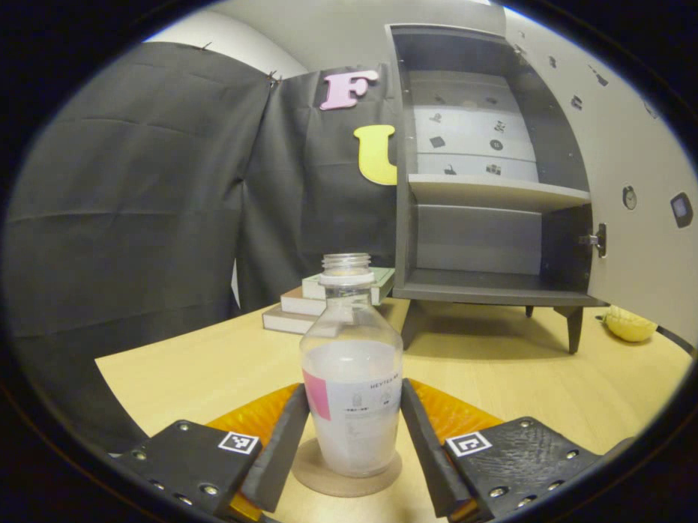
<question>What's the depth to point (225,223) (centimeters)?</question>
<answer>93.7 cm</answer>
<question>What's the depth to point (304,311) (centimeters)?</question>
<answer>53.3 cm</answer>
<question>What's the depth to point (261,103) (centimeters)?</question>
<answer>100.7 cm</answer>
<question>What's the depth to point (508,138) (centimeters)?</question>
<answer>51.0 cm</answer>
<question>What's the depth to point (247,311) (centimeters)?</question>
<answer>109.8 cm</answer>
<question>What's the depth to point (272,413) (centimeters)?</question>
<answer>9.9 cm</answer>
